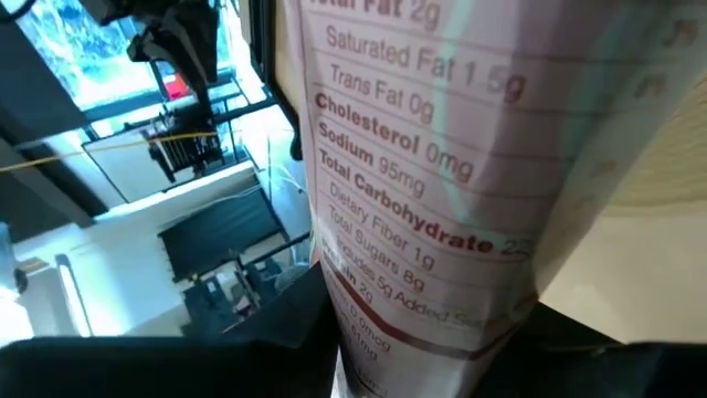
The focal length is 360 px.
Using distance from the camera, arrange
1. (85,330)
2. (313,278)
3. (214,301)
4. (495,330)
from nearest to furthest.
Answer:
(495,330)
(313,278)
(214,301)
(85,330)

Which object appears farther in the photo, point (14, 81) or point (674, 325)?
point (14, 81)

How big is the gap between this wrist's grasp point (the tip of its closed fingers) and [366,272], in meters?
0.05

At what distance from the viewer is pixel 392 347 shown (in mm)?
67

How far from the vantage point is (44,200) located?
11.732 feet

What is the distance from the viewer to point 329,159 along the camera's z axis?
63 mm

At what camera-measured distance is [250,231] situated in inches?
161.88

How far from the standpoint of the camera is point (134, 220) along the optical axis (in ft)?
13.46

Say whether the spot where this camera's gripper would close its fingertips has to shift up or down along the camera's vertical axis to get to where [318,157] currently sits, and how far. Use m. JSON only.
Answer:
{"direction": "up", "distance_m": 0.027}

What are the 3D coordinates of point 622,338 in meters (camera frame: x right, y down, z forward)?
(0.235, 0.120, 0.313)

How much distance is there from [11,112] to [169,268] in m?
1.99

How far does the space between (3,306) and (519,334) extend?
427.2cm

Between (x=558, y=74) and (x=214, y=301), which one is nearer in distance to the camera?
(x=558, y=74)

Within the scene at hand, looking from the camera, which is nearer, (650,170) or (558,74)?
(558,74)

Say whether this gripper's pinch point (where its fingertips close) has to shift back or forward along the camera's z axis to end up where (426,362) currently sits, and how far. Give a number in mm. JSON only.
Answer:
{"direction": "back", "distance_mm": 44}

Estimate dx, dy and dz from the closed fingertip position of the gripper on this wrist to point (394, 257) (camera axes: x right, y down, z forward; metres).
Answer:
(-0.004, -0.010, -0.051)

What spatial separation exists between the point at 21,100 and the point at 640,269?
4.40 m

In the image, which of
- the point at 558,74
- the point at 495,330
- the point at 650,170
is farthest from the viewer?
the point at 650,170

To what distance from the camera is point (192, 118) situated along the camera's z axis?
236.9cm

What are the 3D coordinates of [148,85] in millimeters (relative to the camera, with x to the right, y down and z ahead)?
(-2188, -1229, 3722)

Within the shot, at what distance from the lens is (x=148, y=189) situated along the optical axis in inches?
155.27

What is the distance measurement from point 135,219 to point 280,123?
212.0 cm

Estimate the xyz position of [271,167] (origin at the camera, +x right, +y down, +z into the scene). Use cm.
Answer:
(-104.9, -43.1, 437.8)

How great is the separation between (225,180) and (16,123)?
6.476 ft

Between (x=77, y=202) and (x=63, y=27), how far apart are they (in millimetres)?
1748

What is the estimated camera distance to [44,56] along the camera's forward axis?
313.5cm

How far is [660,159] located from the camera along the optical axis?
0.23m
